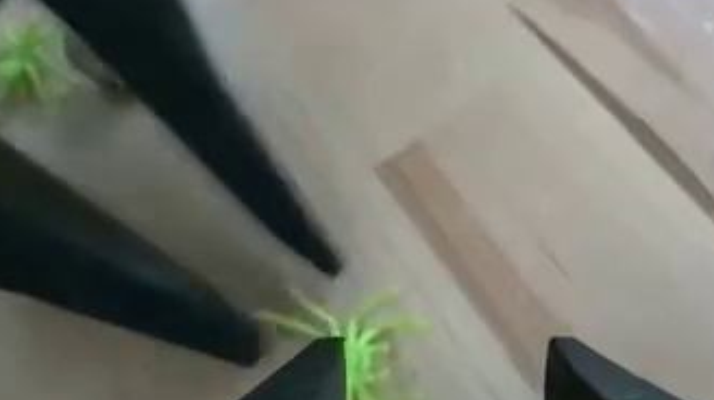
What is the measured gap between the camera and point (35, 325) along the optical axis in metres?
0.150

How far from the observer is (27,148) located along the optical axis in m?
0.172

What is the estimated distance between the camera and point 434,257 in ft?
0.436

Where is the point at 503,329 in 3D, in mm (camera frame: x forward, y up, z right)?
(123, -23, 26)

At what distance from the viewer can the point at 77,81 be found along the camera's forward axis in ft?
0.579

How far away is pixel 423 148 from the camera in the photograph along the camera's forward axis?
0.144m

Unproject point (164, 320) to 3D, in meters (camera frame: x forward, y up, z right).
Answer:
(0.118, -0.020, -0.032)

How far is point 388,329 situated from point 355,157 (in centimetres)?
3.8

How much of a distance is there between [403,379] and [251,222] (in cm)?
4.6

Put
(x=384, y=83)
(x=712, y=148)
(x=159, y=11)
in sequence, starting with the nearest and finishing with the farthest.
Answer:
1. (x=159, y=11)
2. (x=712, y=148)
3. (x=384, y=83)

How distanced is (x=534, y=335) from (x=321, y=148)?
0.194 feet

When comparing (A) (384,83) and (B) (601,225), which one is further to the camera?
(A) (384,83)

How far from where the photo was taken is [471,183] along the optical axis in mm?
138

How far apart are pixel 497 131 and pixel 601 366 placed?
0.061m

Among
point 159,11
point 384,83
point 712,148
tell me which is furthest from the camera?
point 384,83

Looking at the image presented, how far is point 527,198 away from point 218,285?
0.063m

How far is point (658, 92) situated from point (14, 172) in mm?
117

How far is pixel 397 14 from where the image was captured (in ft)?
0.527

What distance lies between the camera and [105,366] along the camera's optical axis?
0.141 meters

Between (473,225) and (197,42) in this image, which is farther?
(473,225)

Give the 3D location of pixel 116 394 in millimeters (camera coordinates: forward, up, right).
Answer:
(138, -38, -47)

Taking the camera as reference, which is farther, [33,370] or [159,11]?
[33,370]

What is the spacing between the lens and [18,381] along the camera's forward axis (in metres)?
0.145
